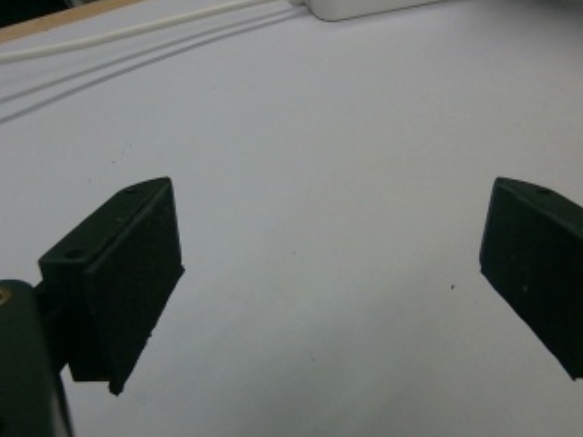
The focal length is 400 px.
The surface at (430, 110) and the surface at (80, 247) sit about 10 inches from each other.
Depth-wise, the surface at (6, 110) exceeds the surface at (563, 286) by 9 inches.
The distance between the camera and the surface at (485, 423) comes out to 5 inches.
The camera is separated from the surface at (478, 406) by 6 inches.
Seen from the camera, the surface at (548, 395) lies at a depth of 6 inches.
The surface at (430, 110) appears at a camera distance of 10 inches.
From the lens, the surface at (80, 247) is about 3 inches away.
